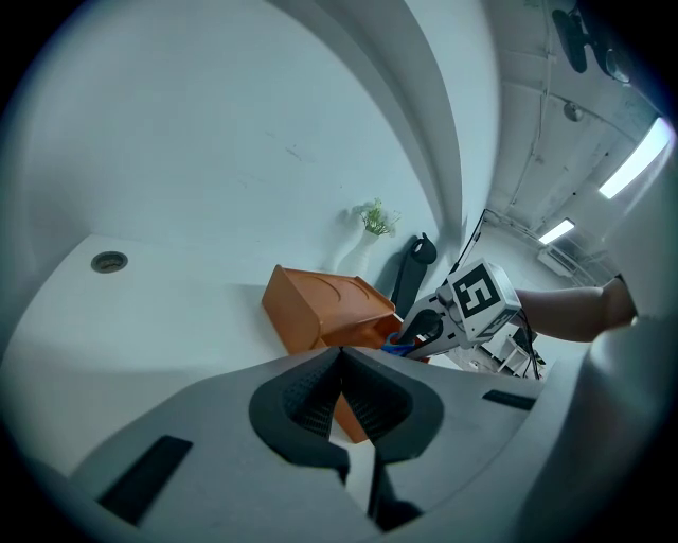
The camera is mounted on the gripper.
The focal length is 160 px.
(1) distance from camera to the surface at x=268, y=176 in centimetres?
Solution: Roughly 34 cm
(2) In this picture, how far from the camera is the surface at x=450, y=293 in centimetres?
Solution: Roughly 22 cm
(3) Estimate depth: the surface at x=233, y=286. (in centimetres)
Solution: Roughly 31 cm
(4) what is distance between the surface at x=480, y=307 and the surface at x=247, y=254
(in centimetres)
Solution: Roughly 50 cm
